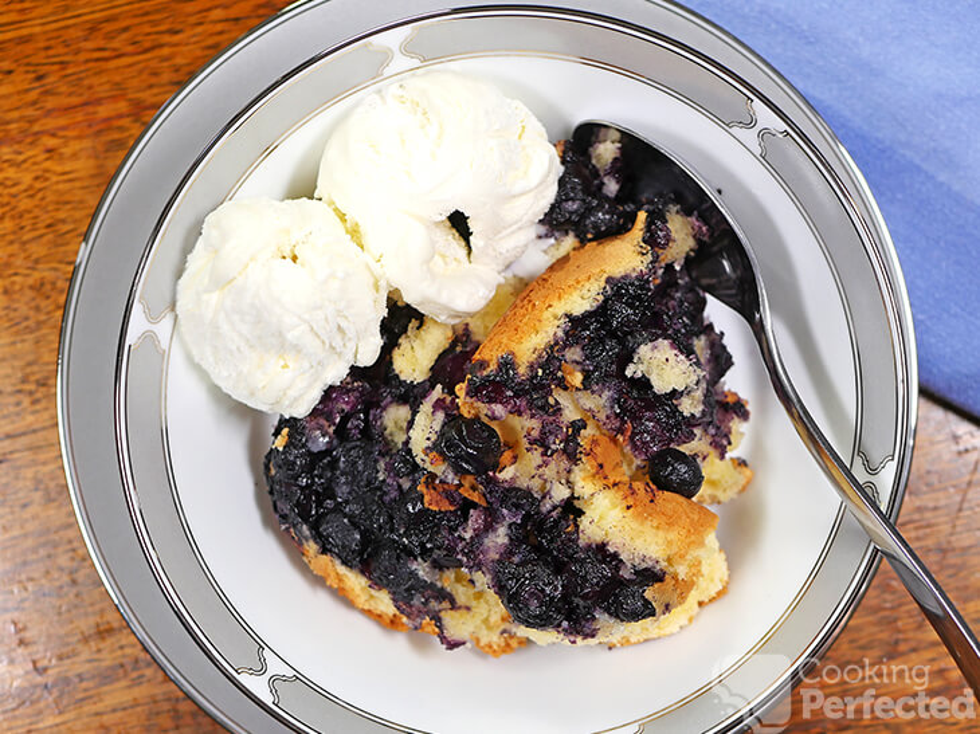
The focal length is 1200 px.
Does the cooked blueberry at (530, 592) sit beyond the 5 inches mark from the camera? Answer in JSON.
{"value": true}
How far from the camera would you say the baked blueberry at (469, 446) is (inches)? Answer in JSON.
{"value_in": 10.7}
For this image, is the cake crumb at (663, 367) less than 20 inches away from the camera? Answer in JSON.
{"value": true}
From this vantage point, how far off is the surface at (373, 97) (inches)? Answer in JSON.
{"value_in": 11.2}
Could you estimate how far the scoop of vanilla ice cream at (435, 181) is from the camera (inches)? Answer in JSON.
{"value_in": 10.9}
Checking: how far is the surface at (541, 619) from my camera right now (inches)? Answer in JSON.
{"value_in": 11.0}
